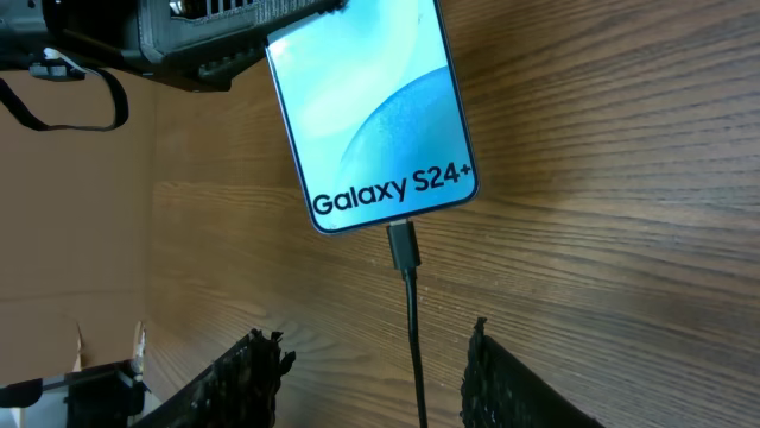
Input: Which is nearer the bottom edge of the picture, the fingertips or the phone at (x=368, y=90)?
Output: the fingertips
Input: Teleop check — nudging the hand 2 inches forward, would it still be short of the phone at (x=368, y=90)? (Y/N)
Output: Y
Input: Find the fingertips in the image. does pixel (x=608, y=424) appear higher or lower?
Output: lower
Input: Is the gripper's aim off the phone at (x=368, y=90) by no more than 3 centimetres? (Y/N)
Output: N
